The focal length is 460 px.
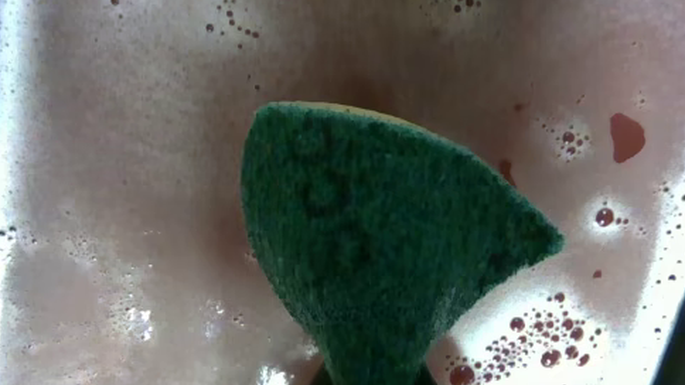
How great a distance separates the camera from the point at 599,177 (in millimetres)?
111

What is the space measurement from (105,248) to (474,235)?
0.09 meters

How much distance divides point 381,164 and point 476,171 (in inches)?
0.68

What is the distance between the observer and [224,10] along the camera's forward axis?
10.5 centimetres

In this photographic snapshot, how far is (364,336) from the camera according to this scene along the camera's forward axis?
76 mm

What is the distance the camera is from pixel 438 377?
117 millimetres

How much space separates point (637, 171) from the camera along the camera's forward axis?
11.0cm

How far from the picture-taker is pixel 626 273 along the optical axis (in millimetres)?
114

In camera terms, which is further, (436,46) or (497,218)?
(436,46)

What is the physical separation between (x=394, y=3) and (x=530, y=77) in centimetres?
3.6

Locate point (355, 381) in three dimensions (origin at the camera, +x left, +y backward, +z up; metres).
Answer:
(-0.002, -0.076, -0.032)

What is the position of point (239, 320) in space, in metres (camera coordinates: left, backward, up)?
(0.025, -0.114, -0.032)

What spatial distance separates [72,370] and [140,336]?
1.9 cm

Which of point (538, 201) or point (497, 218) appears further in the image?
point (538, 201)

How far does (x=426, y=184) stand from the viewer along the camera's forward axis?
77 millimetres

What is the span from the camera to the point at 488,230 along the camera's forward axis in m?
0.08

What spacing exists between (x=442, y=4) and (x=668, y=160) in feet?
0.23

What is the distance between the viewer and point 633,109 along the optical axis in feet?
0.35

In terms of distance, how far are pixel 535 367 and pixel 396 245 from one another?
0.232ft

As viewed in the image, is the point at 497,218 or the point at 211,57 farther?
the point at 211,57

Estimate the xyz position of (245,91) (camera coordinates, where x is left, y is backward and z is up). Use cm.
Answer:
(2.2, -10.7, 2.3)
